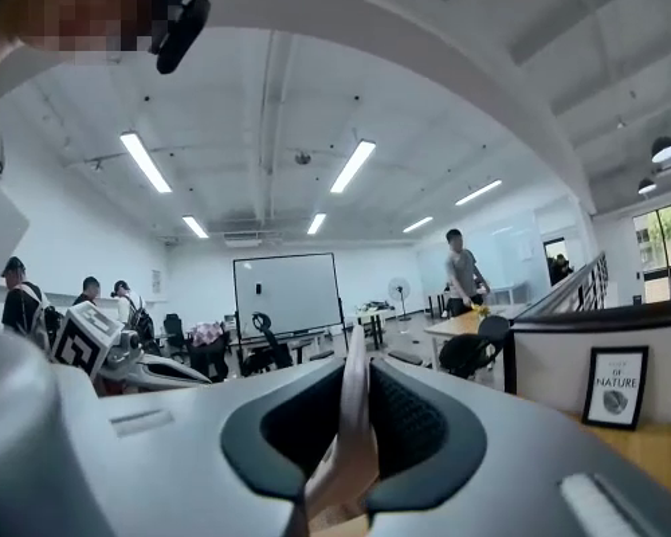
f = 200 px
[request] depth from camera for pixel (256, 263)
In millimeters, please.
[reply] 2380 mm
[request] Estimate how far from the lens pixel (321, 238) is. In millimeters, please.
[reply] 5877 mm
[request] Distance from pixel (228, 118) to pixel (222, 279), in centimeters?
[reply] 427.6 cm
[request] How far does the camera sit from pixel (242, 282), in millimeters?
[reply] 2301 mm
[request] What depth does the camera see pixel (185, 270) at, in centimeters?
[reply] 520.1 cm
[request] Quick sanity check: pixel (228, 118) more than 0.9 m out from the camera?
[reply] Yep
